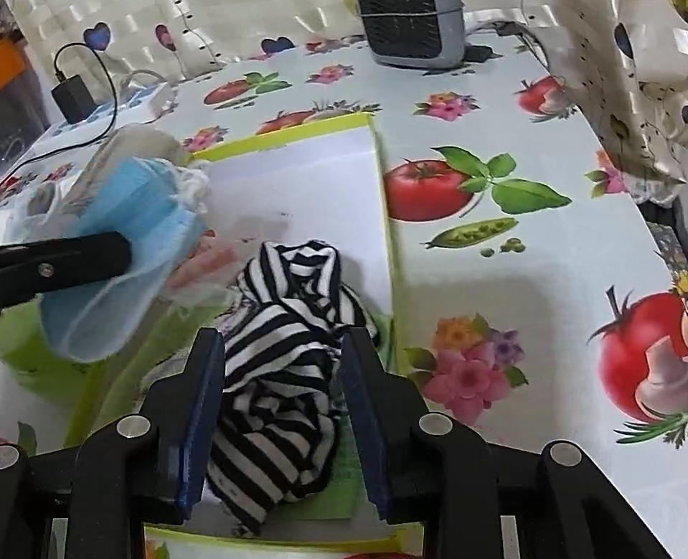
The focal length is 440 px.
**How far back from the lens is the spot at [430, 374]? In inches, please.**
Around 7.8 in

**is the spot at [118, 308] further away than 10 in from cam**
No

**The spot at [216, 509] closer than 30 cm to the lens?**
Yes

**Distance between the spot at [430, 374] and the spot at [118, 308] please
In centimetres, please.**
Around 13.8 cm

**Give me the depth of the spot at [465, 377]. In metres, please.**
Around 0.194 m

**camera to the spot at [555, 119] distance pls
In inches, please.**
Around 12.0 in

